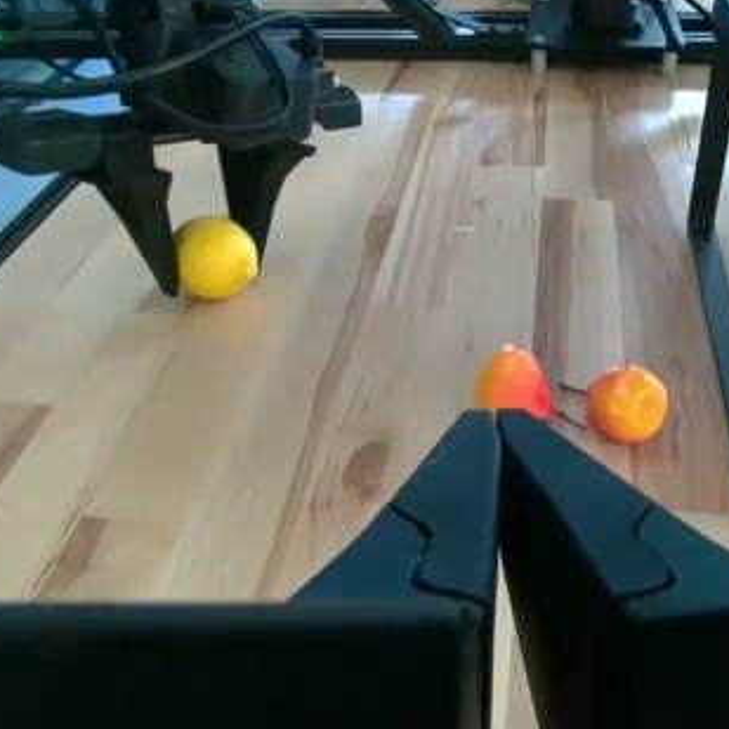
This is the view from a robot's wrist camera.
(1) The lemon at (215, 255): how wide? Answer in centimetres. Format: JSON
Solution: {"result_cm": 3.9}
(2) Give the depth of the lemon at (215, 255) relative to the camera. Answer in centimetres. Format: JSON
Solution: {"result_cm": 39.4}
